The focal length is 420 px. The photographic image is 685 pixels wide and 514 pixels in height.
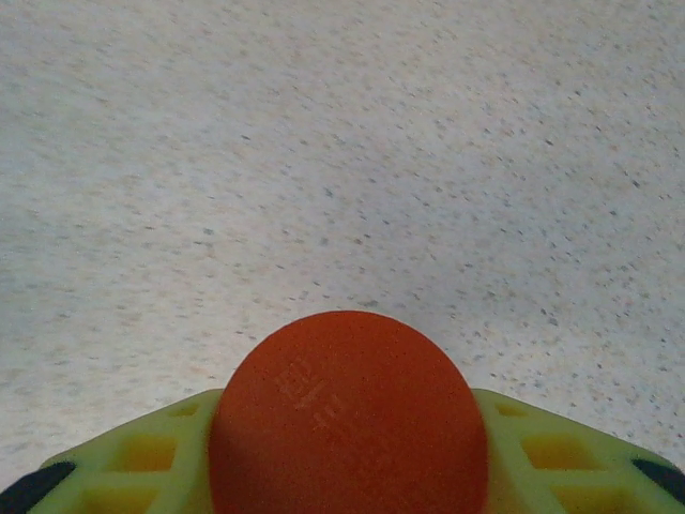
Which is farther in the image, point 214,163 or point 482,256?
point 214,163

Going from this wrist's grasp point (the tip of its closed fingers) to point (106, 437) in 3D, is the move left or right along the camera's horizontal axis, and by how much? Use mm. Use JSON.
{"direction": "left", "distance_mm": 42}

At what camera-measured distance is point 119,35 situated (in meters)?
0.314

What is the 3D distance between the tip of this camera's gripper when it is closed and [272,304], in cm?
15.5

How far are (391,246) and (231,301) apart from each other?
9.9cm

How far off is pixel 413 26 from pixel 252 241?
200 mm

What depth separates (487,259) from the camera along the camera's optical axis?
24.6 cm

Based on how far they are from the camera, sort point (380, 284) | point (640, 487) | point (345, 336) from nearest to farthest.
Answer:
point (640, 487) < point (345, 336) < point (380, 284)

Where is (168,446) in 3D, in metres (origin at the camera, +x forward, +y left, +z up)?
(0.070, 0.029, -0.031)

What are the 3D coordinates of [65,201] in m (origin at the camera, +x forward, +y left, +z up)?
(0.269, 0.180, 0.038)

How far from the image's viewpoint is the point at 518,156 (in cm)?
26.7

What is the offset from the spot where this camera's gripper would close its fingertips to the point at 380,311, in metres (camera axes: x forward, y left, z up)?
(0.145, -0.019, 0.006)

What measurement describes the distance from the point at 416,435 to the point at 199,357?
186 mm

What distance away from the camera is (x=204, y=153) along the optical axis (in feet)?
0.907

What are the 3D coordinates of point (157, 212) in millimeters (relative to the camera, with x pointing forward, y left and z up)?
(264, 118, 31)

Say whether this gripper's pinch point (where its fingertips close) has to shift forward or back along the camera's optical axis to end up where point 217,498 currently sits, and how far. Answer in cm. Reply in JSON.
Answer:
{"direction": "back", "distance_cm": 1.8}

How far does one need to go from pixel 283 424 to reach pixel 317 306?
0.165m

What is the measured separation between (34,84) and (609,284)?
40.8cm

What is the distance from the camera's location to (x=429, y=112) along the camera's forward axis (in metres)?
0.281

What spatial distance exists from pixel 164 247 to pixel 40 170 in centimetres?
10.9

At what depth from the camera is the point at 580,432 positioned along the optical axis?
0.072m

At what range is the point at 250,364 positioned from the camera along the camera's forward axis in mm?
81

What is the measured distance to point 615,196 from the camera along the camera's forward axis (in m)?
0.256

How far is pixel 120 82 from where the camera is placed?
11.77 inches

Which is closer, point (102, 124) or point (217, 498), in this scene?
point (217, 498)

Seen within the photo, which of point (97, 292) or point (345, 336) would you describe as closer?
point (345, 336)

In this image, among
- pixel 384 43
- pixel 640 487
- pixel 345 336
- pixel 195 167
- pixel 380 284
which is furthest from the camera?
pixel 384 43
